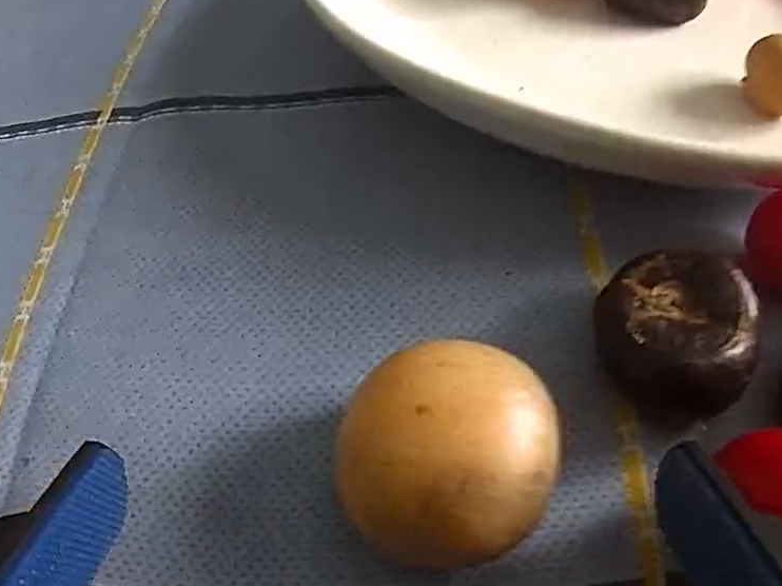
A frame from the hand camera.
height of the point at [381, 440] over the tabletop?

2.9 cm

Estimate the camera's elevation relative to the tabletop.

12.9 cm

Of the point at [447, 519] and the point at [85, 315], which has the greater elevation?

the point at [447, 519]

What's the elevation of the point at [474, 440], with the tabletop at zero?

3.0 cm

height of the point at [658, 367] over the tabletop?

1.9 cm

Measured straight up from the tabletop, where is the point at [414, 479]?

2.8 cm

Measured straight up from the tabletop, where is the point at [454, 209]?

0.0 cm

